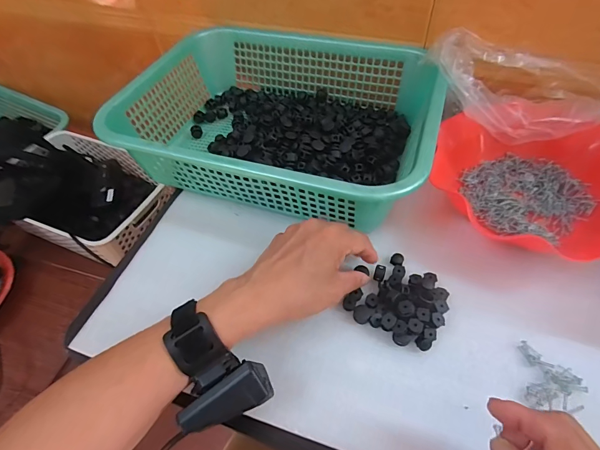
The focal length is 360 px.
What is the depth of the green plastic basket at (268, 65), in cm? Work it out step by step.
Edges: (109, 99), (431, 167)
Physical size ≈ 43.9 cm
Apparent size = √((431 - 109)² + (167 - 99)²) = 329 px
Depth = focal length · physical size / apparent size = 360 · 43.9 / 329 = 48.0 cm
